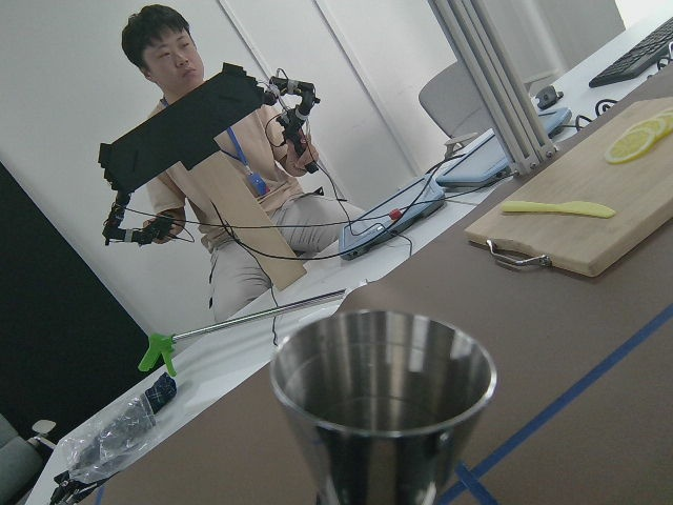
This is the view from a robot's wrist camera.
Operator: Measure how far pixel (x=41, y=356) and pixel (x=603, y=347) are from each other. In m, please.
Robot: 2.49 meters.
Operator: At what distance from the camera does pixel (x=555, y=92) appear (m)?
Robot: 1.36 meters.
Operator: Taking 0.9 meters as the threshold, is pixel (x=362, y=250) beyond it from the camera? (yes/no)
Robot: Yes.
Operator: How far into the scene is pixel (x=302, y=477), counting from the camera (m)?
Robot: 0.46 meters.
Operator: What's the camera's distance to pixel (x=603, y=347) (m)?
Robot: 0.38 meters.
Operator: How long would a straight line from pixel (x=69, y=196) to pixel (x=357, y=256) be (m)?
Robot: 1.73 meters.
